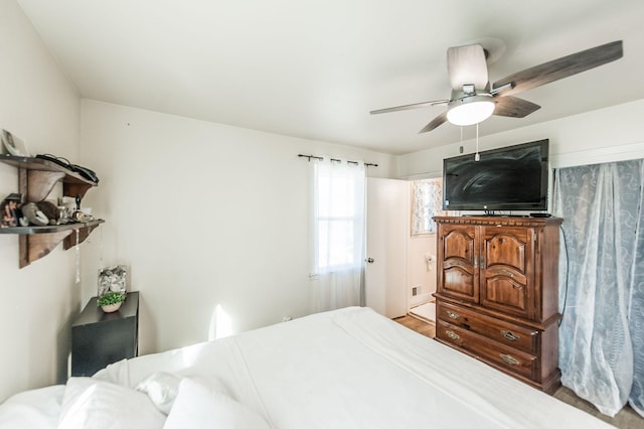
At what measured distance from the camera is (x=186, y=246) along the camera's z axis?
96.8 inches

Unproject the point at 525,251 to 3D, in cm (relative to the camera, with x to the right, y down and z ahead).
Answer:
(176, 32, 222)

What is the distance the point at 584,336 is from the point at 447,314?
1.09 metres

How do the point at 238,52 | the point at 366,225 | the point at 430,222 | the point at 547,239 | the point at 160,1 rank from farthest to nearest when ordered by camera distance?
the point at 430,222 > the point at 366,225 > the point at 547,239 > the point at 238,52 > the point at 160,1

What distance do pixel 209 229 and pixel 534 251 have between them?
116 inches

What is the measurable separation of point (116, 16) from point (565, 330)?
3988 mm

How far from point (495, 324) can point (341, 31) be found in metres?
2.69

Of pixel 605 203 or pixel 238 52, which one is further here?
pixel 605 203

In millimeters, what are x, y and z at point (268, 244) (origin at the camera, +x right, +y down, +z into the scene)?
(-608, 335, 2900)

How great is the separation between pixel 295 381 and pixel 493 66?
7.09 feet

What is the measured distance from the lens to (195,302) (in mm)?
2484

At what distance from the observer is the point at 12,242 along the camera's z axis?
1.11 metres

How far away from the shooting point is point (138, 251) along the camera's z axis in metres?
2.25

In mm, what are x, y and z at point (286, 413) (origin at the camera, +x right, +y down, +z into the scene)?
(-159, 884, 1143)

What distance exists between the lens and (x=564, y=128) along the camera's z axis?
241 centimetres

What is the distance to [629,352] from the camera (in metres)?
2.06

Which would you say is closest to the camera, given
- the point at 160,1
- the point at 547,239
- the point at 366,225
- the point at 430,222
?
the point at 160,1

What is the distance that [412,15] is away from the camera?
1.17 meters

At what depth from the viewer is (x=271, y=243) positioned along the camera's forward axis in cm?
292

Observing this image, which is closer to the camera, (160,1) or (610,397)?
(160,1)

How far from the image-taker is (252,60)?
1523 mm

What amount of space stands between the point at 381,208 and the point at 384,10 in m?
2.65

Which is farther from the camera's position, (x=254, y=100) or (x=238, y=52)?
(x=254, y=100)
